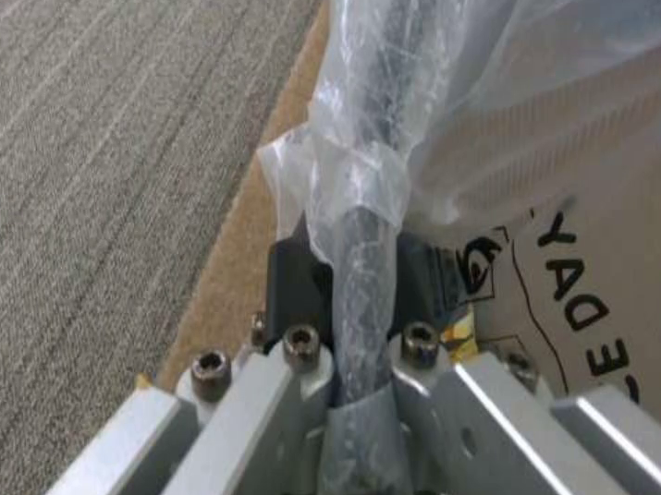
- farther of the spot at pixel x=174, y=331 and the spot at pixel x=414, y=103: the spot at pixel x=174, y=331
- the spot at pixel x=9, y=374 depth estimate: 37.2 cm
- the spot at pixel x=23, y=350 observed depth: 38.3 cm
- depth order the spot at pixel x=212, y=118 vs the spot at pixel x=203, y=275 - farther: the spot at pixel x=212, y=118
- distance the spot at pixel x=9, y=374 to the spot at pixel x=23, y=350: 1.9 cm
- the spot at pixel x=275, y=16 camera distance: 65.7 cm
